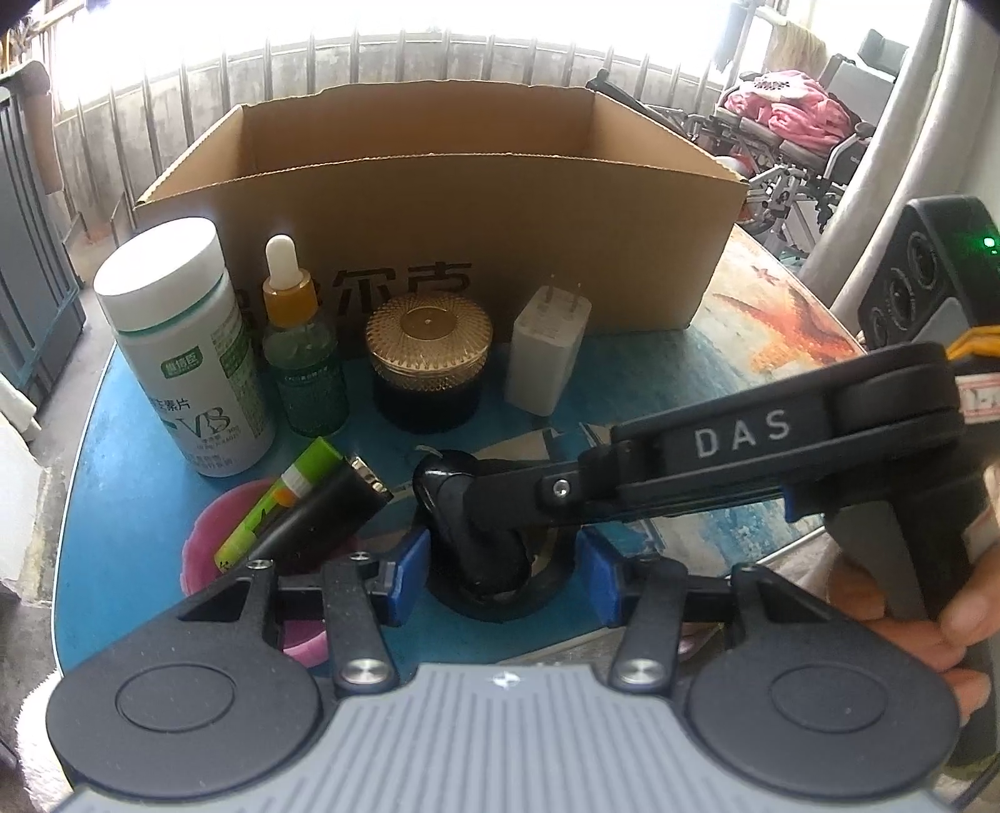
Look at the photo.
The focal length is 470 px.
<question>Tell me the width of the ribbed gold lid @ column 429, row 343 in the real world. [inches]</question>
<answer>2.1 in</answer>
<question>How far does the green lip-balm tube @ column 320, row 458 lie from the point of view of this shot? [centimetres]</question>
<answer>15.9 cm</answer>
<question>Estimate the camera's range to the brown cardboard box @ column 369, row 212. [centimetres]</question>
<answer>18.0 cm</answer>
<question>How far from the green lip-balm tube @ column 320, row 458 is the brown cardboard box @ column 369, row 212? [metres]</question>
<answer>0.104 m</answer>
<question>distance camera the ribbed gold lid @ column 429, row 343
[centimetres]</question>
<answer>19.6 cm</answer>
